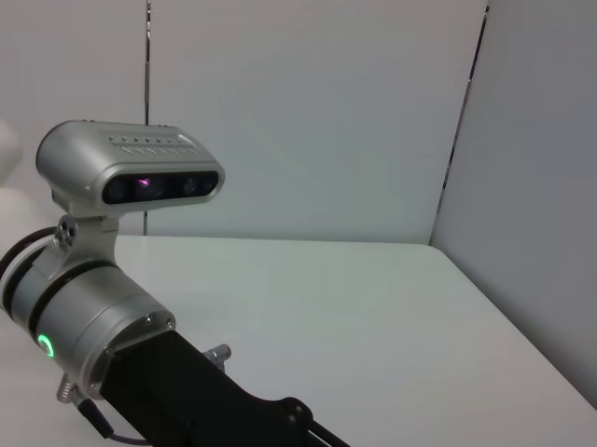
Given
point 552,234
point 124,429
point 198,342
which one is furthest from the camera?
point 552,234

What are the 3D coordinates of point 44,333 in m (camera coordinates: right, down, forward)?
(-0.132, 0.055, 0.289)

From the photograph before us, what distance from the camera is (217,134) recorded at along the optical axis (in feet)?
2.211

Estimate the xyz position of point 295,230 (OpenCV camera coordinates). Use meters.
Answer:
(-0.013, 0.007, 0.754)

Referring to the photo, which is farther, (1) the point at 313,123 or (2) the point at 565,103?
(1) the point at 313,123

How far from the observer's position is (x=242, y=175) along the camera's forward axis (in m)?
0.703

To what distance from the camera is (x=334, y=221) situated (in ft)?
2.504

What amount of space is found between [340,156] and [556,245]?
0.912 feet

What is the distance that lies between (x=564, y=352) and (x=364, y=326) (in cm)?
20.0

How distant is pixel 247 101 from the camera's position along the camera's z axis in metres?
0.665

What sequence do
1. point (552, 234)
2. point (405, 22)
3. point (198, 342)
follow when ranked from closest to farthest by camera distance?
point (198, 342)
point (552, 234)
point (405, 22)

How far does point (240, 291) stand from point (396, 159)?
289mm

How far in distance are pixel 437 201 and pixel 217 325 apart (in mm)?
391

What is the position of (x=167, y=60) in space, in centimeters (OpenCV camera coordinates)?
(-15.1, -18.1, 62.5)

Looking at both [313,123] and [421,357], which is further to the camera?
[313,123]

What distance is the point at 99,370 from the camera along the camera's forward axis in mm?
278

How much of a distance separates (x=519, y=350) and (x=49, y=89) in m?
0.560

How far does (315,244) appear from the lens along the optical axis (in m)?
0.727

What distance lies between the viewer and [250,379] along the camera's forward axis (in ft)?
1.541

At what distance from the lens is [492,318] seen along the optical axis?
62.0 centimetres

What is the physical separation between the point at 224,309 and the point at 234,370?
3.66 inches

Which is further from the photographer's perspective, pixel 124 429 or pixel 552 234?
pixel 552 234

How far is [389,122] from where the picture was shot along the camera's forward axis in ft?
2.363
